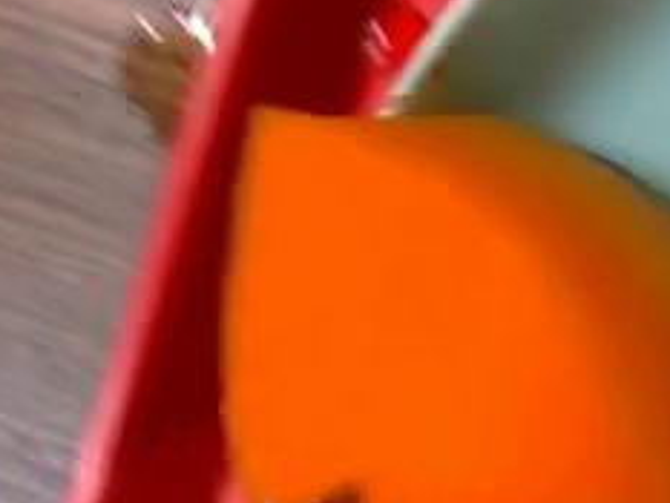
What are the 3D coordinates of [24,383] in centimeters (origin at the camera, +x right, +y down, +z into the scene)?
(-4.4, 1.9, 13.3)

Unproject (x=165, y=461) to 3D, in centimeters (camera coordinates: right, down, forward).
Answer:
(-2.1, 2.6, 11.5)

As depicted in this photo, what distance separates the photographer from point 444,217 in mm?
89

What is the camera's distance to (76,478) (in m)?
0.133

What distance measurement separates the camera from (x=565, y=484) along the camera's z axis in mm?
84

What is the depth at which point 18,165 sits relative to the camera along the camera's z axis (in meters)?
0.128

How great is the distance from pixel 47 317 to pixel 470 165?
0.068m

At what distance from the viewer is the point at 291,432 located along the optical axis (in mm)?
93

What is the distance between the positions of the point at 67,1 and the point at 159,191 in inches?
1.08

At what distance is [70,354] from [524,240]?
0.071 meters

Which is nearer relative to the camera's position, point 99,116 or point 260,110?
point 260,110

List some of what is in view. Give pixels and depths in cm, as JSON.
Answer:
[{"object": "orange sponge", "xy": [530, 415], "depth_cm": 8.4}]

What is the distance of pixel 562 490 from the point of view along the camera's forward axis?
84mm

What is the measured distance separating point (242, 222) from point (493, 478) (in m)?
0.038

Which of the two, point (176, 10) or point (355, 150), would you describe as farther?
point (176, 10)

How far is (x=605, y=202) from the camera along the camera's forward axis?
0.092 m

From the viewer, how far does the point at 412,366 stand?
0.089 metres

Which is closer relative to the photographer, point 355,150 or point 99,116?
point 355,150
